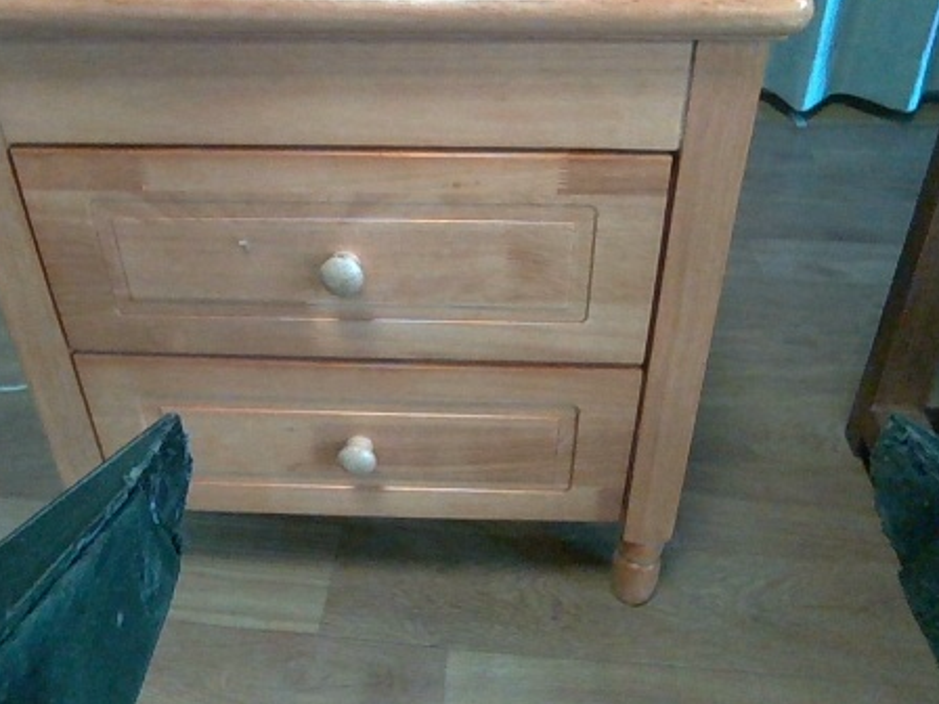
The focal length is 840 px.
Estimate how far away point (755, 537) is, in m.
0.743
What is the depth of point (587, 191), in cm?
46.4
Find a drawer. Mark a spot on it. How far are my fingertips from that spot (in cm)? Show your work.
Where the fingertips would meet: pixel (511, 433), depth ≈ 10.0 cm
Drawer: pixel (470, 441), depth ≈ 57.3 cm
Forward = object depth − fingertip depth = 57.3 − 10.0 = 47.3 cm
Right of the fingertips ≈ 0.9 cm
Down from the fingertips ≈ 11.1 cm
Straight-line distance = √(forward² + right² + down²) = √(47.3² + 0.9² + 11.1²) = 48.6 cm
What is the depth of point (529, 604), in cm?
68.3
